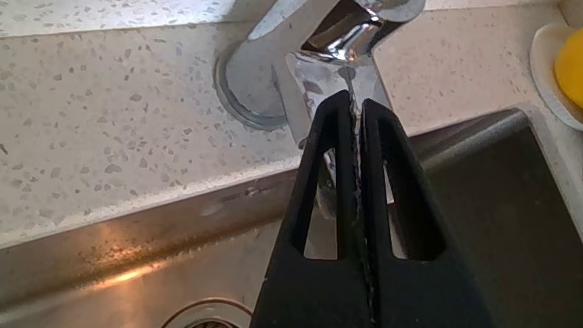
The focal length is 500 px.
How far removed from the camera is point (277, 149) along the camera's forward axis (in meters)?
0.275

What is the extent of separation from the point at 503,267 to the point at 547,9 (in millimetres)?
258

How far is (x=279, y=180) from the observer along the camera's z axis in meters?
0.292

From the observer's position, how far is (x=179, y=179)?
0.243 meters

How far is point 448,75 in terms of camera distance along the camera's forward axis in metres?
0.366

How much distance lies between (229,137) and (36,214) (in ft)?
0.318

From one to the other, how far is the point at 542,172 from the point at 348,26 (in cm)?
30.6

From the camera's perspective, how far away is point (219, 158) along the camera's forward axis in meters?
0.256

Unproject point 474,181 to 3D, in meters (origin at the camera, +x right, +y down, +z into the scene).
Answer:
(0.183, 0.017, 0.494)

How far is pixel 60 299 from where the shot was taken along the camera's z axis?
39.8cm

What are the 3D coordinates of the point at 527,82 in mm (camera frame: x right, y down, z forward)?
(203, -70, 418)

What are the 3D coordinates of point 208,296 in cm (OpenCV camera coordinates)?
(-7.5, 12.0, 46.5)

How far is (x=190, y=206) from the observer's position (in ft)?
0.873

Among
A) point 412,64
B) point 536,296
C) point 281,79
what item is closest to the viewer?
point 281,79

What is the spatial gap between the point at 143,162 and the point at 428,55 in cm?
22.7

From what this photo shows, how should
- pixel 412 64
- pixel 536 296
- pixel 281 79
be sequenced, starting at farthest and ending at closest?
pixel 536 296
pixel 412 64
pixel 281 79

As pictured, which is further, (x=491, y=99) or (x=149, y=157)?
(x=491, y=99)

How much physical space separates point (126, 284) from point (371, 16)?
1.073 ft

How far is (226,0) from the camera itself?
0.266m

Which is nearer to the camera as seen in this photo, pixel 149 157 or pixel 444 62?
pixel 149 157

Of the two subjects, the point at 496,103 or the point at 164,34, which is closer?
the point at 164,34

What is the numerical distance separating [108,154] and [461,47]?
0.929 feet

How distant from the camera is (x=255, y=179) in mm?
268
